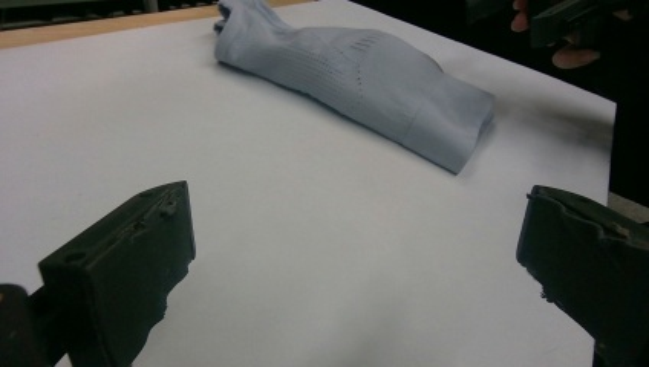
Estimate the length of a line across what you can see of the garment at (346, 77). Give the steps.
True size ≈ 8.8 cm
Endpoints: (332, 109), (370, 29)
Size in the image = √((370 - 332)² + (109 - 29)²) = 89 px
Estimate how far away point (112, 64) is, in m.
0.321
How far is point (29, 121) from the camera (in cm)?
24.1
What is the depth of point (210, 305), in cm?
16.3
